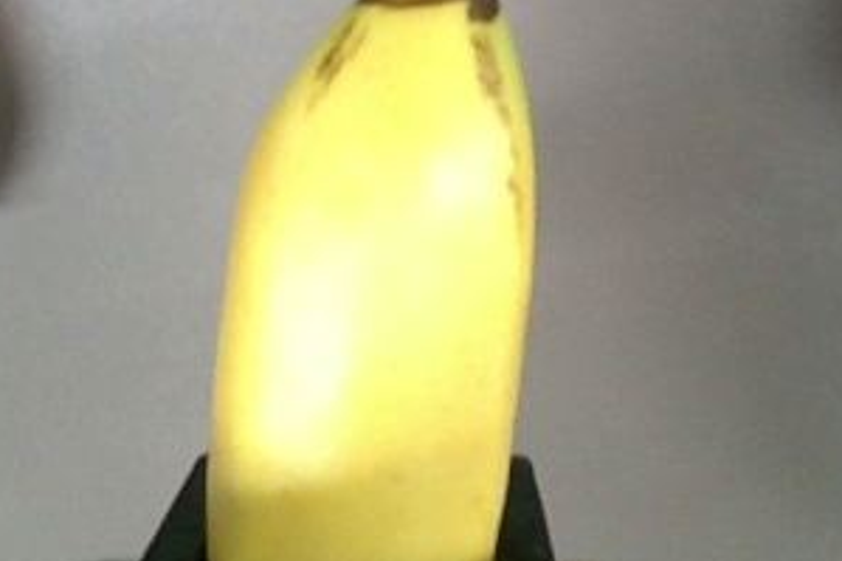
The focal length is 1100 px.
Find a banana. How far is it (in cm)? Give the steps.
Position in the image: (378, 283)
Edges: (219, 360), (515, 394)
Size in the image = √((515 − 219)² + (394 − 360)²) = 298 px
Actual size ≈ 3.5 cm
Depth = focal length × actual size / size in the image = 1100 × 3.5 / 298 = 12.9 cm
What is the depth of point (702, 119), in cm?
28.5
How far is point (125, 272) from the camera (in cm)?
31.0
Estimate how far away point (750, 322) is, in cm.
30.1
